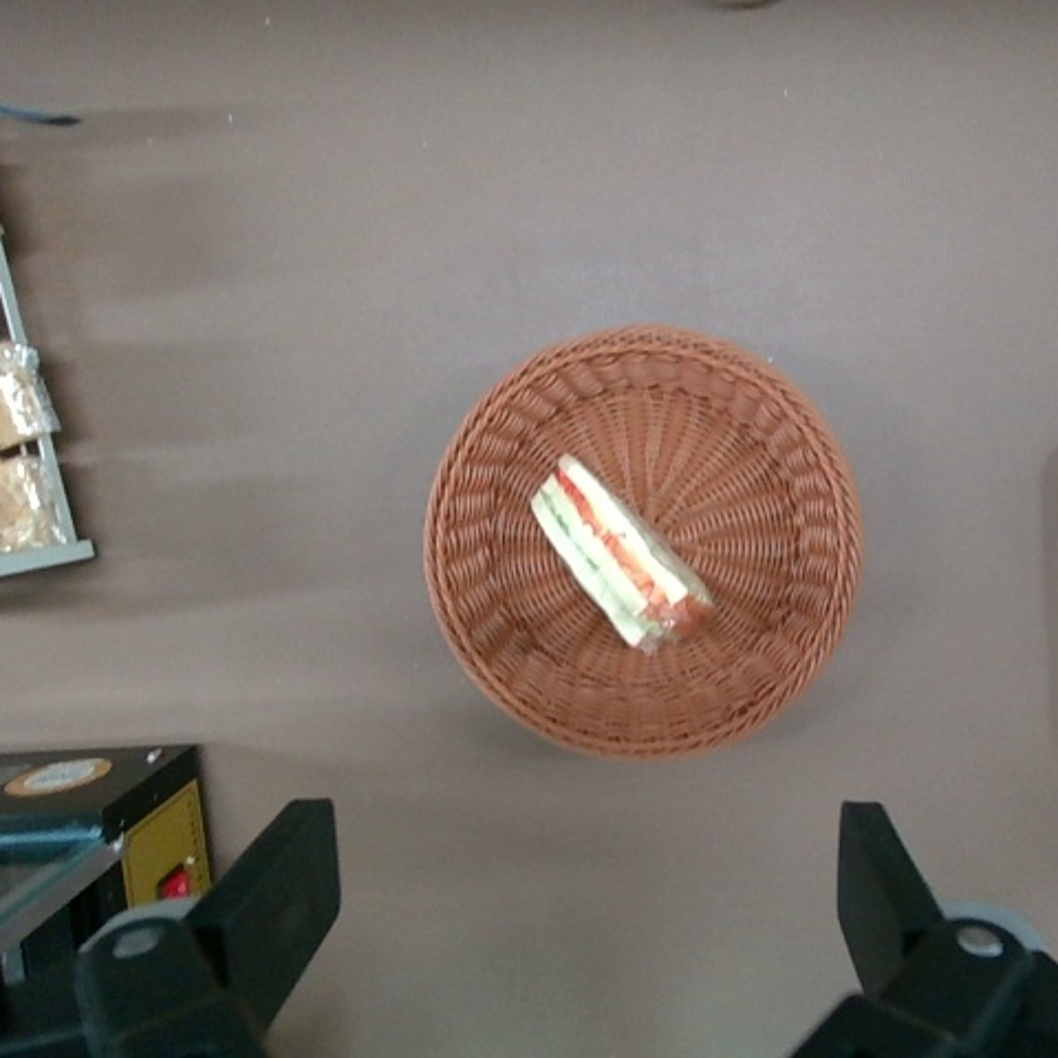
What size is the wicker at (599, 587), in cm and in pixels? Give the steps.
True size ≈ 29.3 cm
Endpoints: (489, 698), (796, 391)
Size in the image = √((796 − 489)² + (698 − 391)²) = 434 px
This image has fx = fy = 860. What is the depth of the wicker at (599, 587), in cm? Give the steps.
Distance from the camera = focal length × true size / size in the image = 860 × 29.3 / 434 = 58.1 cm
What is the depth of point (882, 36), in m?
0.59
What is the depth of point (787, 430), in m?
0.58
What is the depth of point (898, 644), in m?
0.64
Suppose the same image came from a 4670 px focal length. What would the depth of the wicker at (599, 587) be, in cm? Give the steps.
Distance from the camera = focal length × true size / size in the image = 4670 × 29.3 / 434 = 315.3 cm
